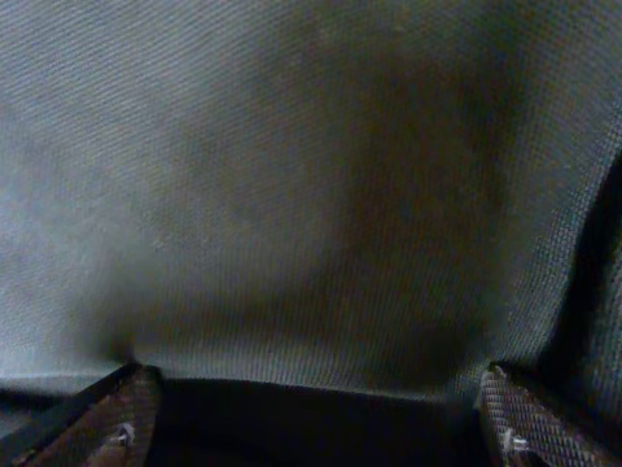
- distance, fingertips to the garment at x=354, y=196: 0.044 m
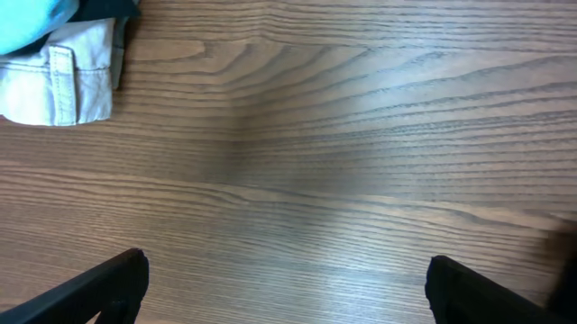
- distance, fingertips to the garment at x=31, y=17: 0.183 m
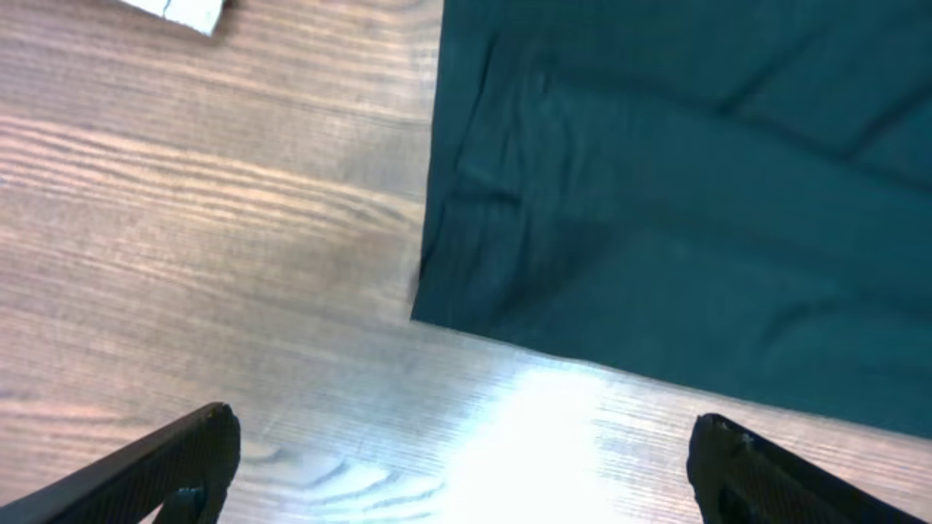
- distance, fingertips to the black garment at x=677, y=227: 0.213 m
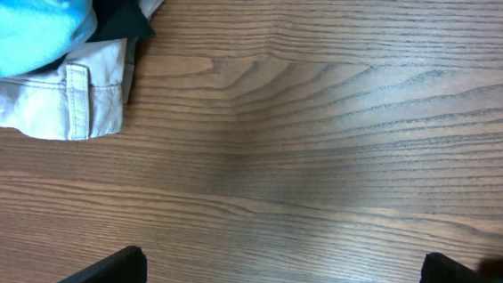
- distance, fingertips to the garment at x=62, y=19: 0.171 m
